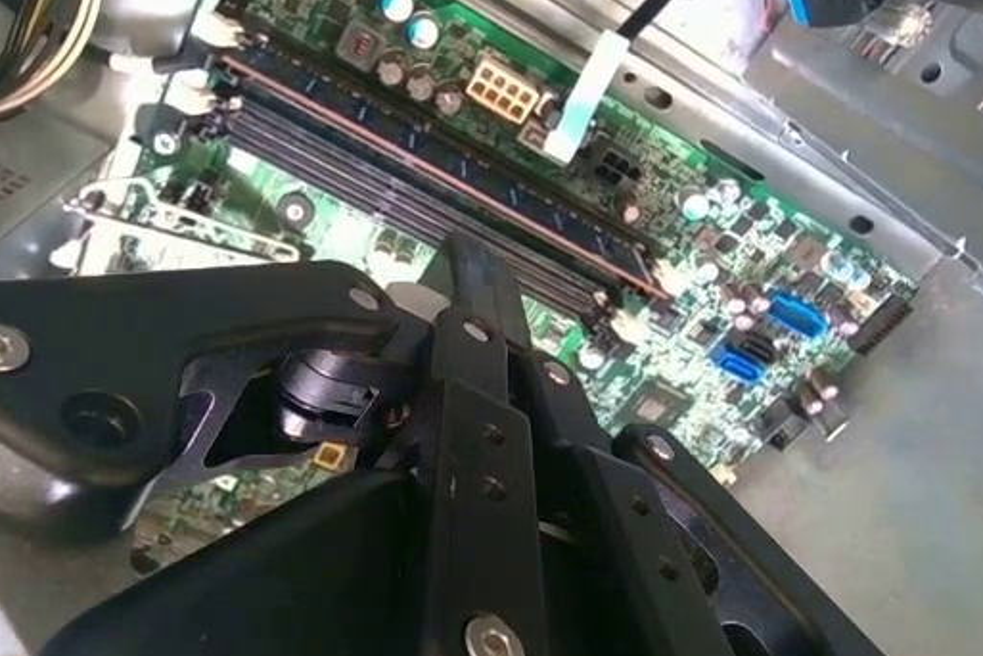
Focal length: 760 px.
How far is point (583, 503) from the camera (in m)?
0.091
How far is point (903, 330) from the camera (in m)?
0.254
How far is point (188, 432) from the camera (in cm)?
9.3
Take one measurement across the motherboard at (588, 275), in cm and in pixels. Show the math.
Physical size ~ 23.6 cm
Edge pixels: (206, 81), (840, 403)
Apparent size = sqrt((840 - 206)**2 + (403 - 81)**2) = 711 px
